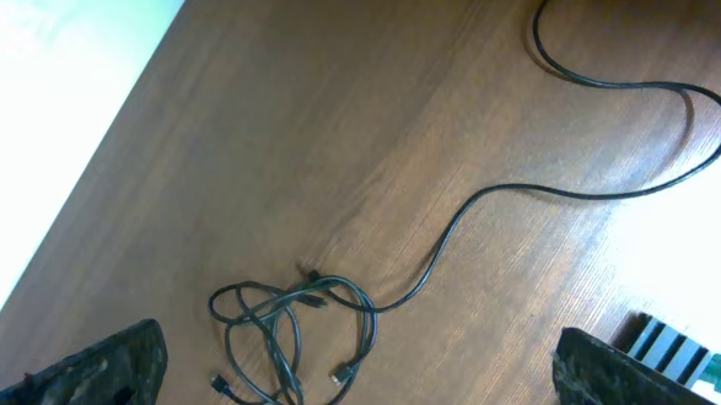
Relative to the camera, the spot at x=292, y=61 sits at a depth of 56.7 cm.
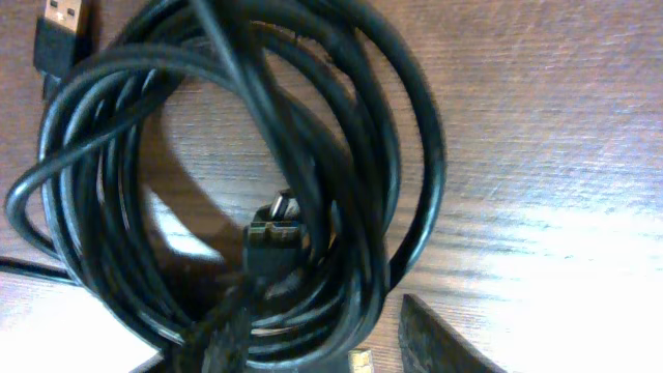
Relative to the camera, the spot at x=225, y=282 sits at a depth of 14.3 cm.
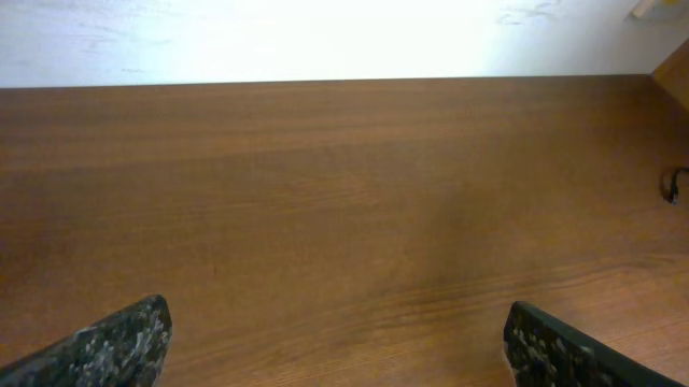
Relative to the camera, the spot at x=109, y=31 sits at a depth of 44.4 cm.
